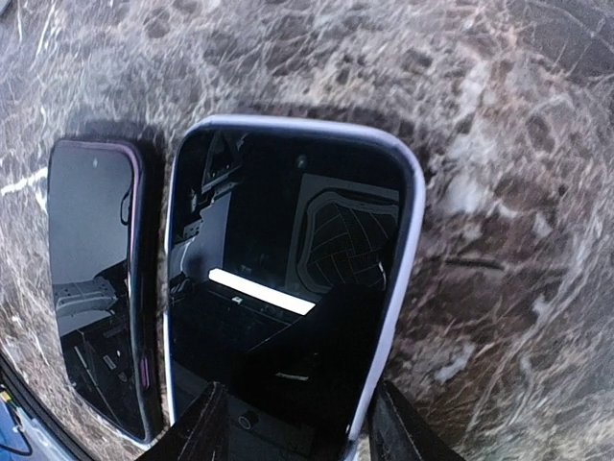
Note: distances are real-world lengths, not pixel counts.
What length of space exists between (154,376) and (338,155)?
0.399ft

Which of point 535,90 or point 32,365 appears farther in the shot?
point 32,365

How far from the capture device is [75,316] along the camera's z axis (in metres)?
0.13

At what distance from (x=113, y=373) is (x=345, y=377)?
0.11 meters

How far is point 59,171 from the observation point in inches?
4.89

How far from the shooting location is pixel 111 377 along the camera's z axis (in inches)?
5.14

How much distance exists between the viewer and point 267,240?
94 millimetres

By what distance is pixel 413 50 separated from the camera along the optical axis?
79 mm

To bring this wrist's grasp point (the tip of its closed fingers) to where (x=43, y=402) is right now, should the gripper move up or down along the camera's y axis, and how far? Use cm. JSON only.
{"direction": "down", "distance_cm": 11.1}

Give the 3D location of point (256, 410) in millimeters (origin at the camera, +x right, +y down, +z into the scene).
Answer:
(-14, 62, 101)

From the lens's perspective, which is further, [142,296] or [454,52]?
[142,296]

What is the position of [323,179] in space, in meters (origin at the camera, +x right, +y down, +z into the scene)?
(0.007, -0.014, 0.085)

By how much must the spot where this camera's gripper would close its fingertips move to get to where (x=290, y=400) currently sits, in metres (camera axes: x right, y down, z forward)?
(-0.003, 0.002, 0.002)

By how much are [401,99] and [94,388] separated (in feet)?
0.63

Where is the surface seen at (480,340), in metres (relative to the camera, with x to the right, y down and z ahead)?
(0.052, 0.031, 0.081)

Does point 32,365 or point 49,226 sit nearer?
point 49,226

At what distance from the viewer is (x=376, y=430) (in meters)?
0.09

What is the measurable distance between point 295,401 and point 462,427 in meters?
0.06

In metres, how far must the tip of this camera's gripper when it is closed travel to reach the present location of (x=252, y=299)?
0.04

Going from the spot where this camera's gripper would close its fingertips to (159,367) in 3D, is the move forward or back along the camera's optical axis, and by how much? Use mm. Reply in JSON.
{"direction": "forward", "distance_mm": 36}

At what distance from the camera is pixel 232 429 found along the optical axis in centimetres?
10.7

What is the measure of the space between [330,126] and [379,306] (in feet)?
0.16

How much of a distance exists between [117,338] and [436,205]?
133mm

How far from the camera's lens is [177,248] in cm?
10.7

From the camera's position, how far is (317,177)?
0.281 feet

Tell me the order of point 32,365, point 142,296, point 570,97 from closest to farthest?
point 570,97, point 142,296, point 32,365

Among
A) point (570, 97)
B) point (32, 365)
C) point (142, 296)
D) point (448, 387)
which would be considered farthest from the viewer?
point (32, 365)
